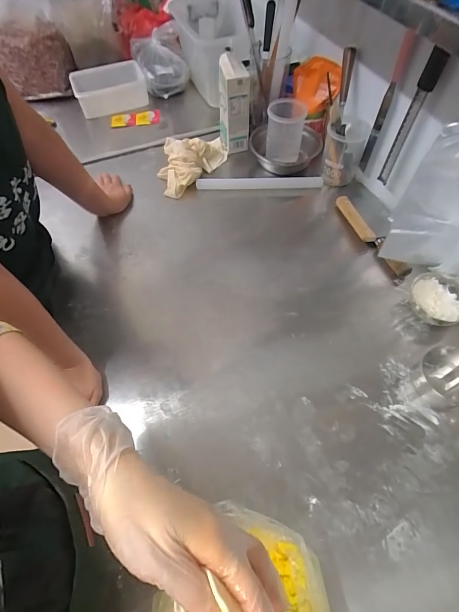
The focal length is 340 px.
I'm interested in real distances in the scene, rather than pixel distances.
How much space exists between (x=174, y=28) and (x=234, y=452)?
4.017ft

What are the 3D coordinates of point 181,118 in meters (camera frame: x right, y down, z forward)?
(-0.165, -0.639, 1.177)

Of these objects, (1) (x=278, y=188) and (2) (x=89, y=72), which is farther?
(2) (x=89, y=72)

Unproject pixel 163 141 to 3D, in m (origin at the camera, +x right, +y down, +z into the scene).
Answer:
(-0.188, -0.471, 0.987)

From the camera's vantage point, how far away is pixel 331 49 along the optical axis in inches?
33.91

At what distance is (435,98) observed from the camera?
2.043 ft

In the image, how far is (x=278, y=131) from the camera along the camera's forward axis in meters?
0.874

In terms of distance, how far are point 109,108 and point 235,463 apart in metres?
1.088

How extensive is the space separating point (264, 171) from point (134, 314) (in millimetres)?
523

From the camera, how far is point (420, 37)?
2.035ft

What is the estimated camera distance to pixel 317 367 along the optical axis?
2.082 feet

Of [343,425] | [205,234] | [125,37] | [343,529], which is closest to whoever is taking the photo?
[343,529]

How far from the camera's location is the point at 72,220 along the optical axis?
849 mm

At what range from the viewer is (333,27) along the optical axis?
3.112 feet

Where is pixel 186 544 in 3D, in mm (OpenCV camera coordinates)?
(-27, 149, 215)

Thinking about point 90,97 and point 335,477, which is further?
point 90,97

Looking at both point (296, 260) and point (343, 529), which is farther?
point (296, 260)

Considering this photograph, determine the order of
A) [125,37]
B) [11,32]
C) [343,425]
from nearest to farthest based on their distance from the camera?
1. [343,425]
2. [11,32]
3. [125,37]

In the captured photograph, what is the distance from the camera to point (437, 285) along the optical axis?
68.4cm

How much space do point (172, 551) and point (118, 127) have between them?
3.855ft

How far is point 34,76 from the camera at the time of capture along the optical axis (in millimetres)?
1073

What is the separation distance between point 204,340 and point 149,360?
0.111m

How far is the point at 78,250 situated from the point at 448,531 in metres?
0.850
